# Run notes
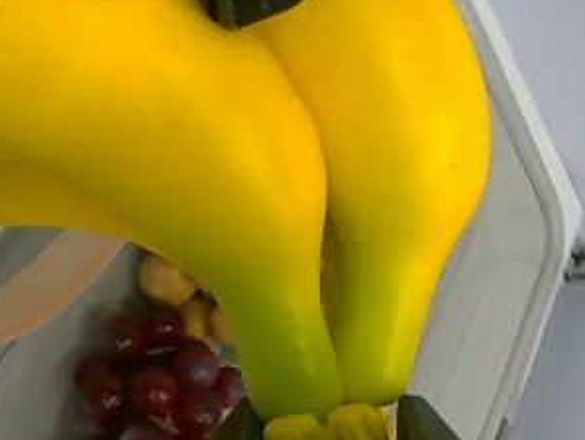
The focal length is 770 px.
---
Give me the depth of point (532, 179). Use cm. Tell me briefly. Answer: Estimated at 53 cm.
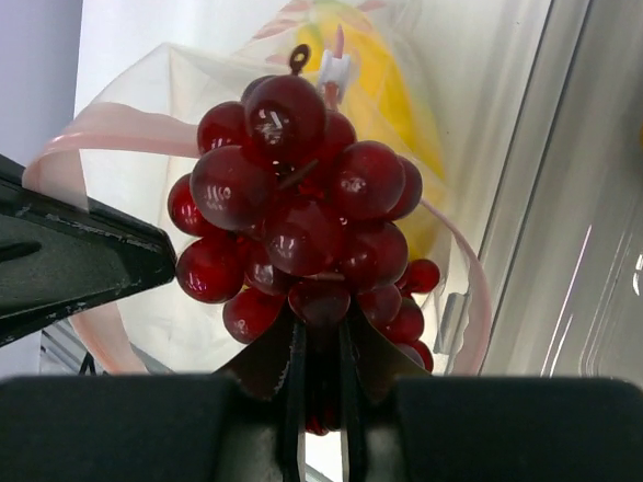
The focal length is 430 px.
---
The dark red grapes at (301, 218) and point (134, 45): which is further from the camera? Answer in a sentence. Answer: Point (134, 45) is the farther one.
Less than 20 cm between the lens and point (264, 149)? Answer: Yes.
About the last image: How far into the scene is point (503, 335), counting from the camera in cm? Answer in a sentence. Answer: It's 29 cm away.
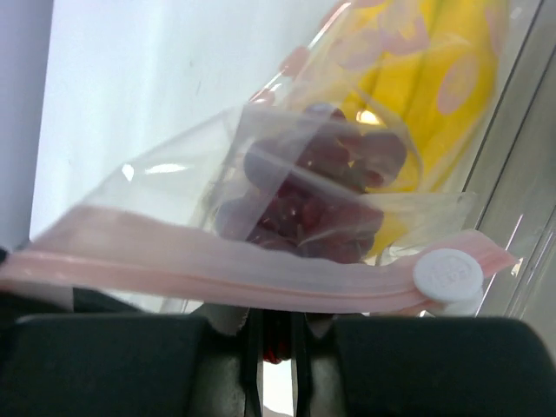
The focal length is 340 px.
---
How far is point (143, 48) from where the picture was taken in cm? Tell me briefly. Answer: 43 cm, roughly.
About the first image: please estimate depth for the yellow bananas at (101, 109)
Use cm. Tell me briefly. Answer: Roughly 11 cm from the viewpoint.
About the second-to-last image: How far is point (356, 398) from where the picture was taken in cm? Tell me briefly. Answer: Depth: 7 cm.
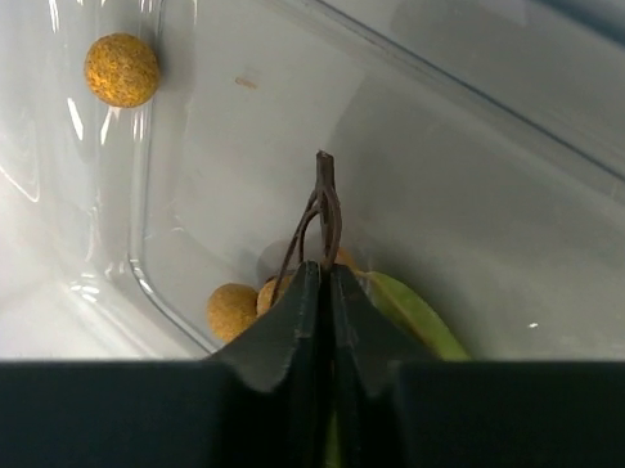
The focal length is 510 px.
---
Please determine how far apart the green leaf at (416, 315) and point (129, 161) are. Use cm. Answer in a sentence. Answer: It comes to 14 cm.
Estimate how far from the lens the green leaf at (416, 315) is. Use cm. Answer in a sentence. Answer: The depth is 15 cm.
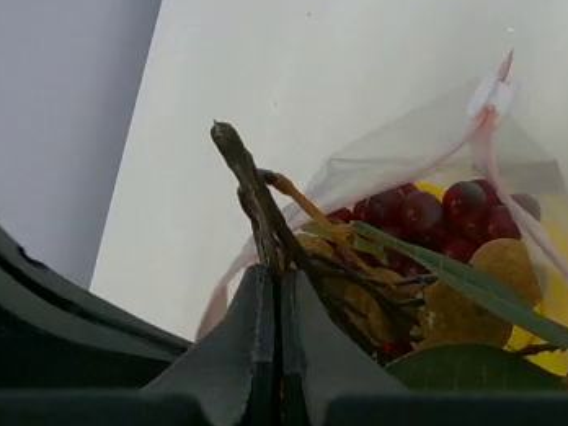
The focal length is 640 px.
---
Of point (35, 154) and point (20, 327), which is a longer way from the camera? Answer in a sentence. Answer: Point (35, 154) is more distant.
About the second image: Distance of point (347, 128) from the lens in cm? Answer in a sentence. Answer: The camera is 12 cm from point (347, 128).
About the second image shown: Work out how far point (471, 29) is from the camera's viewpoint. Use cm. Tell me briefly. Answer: Maybe 30 cm.
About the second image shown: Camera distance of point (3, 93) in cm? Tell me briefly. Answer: Looks like 59 cm.
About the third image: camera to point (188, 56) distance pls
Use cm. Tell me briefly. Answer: Roughly 39 cm.
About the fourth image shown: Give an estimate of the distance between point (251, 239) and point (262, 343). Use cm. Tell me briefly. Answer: About 11 cm apart.
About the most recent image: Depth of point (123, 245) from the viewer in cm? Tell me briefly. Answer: Somewhere near 72 cm.
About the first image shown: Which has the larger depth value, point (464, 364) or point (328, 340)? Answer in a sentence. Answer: My answer is point (464, 364).
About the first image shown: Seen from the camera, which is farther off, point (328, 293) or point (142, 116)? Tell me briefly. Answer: Looks like point (328, 293).
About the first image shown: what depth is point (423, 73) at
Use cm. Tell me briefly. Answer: Around 12 cm.
